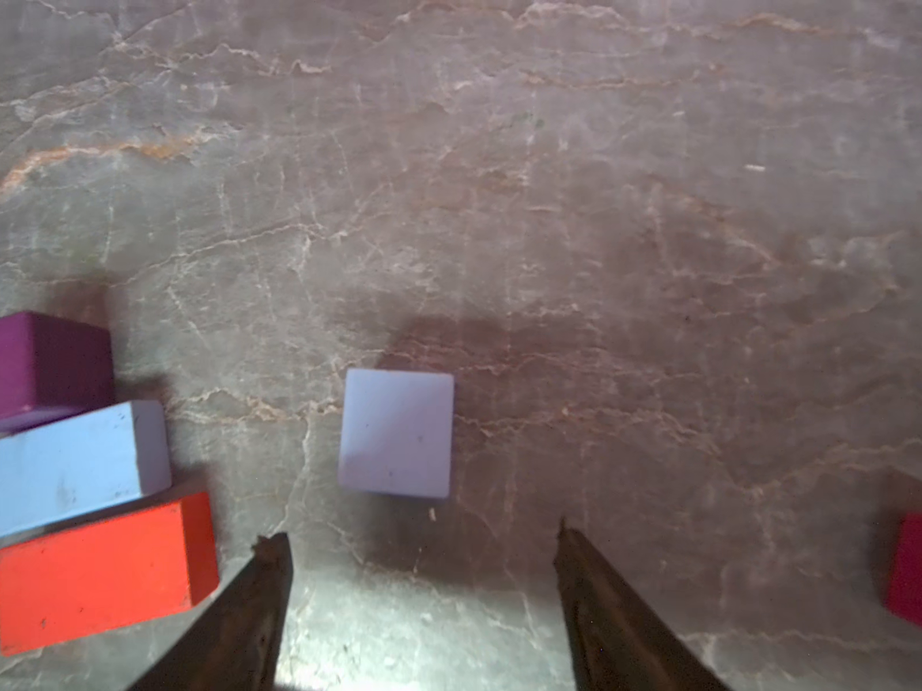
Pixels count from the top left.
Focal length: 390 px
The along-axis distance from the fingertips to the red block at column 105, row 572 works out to 12 mm.
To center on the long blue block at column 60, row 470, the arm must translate left.
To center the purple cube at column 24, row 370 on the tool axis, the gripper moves 117 mm left and 29 mm up.
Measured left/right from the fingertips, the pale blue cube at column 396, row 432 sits 7 mm left.
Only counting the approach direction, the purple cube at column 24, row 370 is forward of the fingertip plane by 34 mm.
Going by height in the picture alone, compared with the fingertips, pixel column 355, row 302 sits higher.
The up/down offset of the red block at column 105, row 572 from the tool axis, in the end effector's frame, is 23 mm down.
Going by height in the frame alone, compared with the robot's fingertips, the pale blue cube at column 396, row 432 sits higher.
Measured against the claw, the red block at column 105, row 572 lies left.
